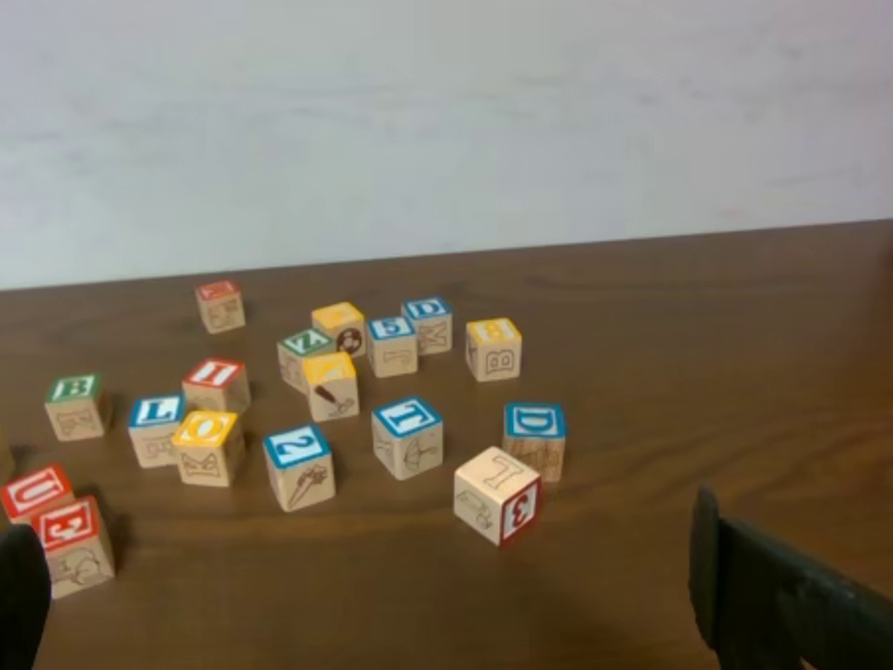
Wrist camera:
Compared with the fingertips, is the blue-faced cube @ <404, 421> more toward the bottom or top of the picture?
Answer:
Top
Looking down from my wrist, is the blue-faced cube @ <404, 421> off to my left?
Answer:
No
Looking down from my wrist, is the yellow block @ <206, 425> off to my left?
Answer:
Yes
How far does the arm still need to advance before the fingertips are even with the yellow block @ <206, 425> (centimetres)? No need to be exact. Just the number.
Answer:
23
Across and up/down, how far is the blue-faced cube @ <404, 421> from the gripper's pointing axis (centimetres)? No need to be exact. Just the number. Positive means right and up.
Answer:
[2, -11]
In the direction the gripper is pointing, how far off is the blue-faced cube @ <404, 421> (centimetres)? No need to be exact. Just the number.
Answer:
23
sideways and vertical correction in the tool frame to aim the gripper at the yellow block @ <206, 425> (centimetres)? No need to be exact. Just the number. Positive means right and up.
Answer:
[-9, -11]
